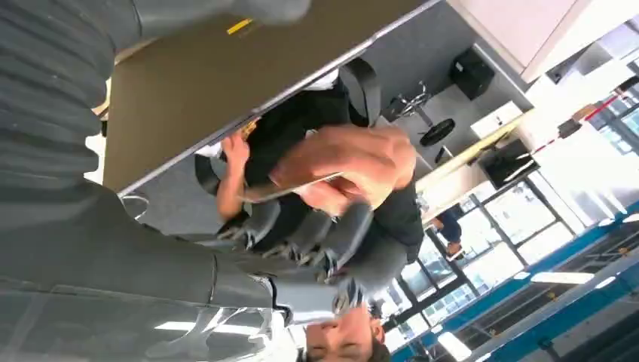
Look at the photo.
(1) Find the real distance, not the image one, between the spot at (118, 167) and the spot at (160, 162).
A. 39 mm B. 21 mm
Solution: A. 39 mm
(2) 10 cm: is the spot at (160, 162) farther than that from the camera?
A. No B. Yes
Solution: B. Yes
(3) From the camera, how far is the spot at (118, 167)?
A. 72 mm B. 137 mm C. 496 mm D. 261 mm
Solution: D. 261 mm
